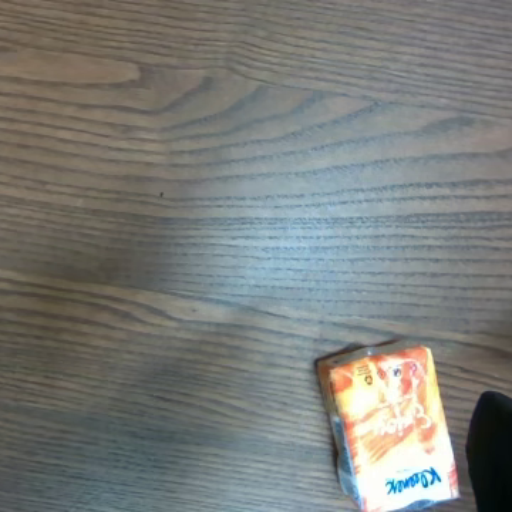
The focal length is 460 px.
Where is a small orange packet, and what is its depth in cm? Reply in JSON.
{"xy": [377, 379], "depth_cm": 22.2}
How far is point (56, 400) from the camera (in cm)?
24.9
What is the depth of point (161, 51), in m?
0.253
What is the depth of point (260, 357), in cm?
25.0
